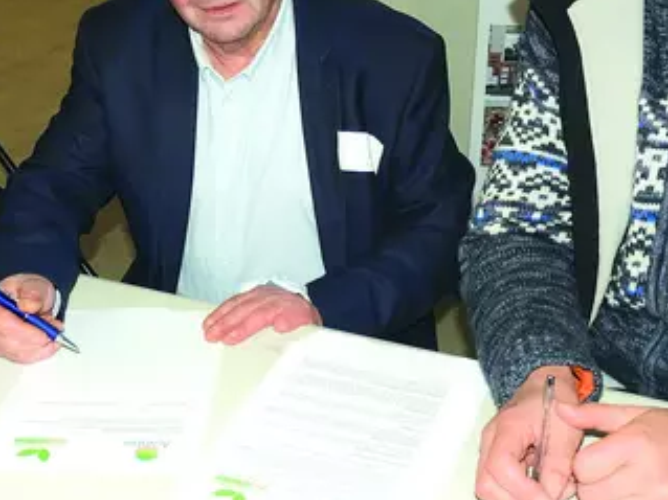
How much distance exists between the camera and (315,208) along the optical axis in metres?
1.81

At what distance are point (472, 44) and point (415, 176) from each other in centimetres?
146

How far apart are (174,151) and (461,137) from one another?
1.68 meters

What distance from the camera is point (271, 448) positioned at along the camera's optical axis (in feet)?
3.69

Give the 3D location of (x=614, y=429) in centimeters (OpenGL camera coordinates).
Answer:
(30, -19, -107)

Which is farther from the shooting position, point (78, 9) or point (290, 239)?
point (78, 9)

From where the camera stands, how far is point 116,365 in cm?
129

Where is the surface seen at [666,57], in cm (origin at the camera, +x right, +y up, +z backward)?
(47, 27, -138)

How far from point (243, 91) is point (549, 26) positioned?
611 mm

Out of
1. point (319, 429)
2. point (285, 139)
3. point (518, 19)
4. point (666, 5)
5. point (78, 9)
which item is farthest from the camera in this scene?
point (78, 9)

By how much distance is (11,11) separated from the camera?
18.8ft

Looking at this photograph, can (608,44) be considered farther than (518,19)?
No

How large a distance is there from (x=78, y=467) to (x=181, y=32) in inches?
37.0

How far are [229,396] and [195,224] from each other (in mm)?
711

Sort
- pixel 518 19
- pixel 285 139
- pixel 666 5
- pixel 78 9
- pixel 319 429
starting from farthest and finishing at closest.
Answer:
1. pixel 78 9
2. pixel 518 19
3. pixel 285 139
4. pixel 666 5
5. pixel 319 429

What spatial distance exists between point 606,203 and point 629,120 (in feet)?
0.41

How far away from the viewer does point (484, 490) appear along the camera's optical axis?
105 cm

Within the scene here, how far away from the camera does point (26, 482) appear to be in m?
1.09

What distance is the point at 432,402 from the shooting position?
120 centimetres

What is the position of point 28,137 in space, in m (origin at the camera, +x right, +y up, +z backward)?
(-1.34, 0.50, -4.18)

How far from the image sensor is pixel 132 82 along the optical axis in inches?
69.9

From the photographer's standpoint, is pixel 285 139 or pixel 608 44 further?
pixel 285 139

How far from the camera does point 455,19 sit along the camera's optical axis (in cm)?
308
